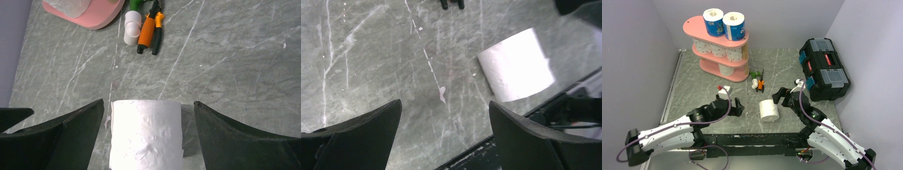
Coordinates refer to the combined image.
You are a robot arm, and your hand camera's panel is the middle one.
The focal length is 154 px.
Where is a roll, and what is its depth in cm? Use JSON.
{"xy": [515, 69], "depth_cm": 24.8}
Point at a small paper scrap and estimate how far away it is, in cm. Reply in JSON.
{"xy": [442, 93], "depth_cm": 29.7}
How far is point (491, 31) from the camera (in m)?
0.36
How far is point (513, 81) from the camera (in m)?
0.25
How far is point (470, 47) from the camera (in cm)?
33.4
